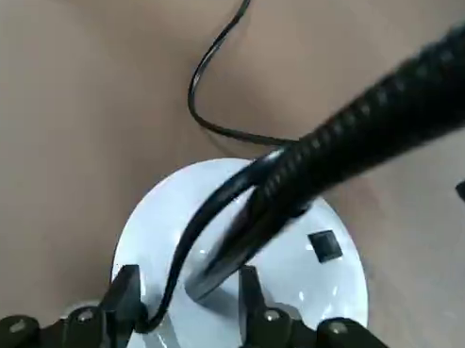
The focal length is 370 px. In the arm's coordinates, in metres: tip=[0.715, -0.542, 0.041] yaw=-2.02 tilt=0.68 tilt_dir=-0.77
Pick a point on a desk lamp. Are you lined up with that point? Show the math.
Desk lamp: at (246, 254)
Where the gripper would land if lowered vertically: (190, 283)
Offset right in the image: about 0.004 m
Offset up in the image: about -0.005 m (measured parallel to the ground, though from here the point appears above the landing spot)
Image right, in the arm's axes = (cos(yaw), sin(yaw)) = (cos(-2.02), sin(-2.02)) = (-0.434, -0.901)
Image up, in the arm's axes = (-sin(yaw), cos(yaw)) = (0.901, -0.434)
Move = offset right * image right + offset up * image up = 0.004 * (-0.434, -0.901) + (-0.005) * (0.901, -0.434) = (-0.006, -0.001) m
Goal = tip + move = (0.715, -0.542) + (-0.006, -0.001) = (0.709, -0.543) m
Distance to move = sqrt((-0.006)^2 + (-0.001)^2) = 0.006 m
Lined up (within 0.02 m)? 0.006 < 0.02, so yes
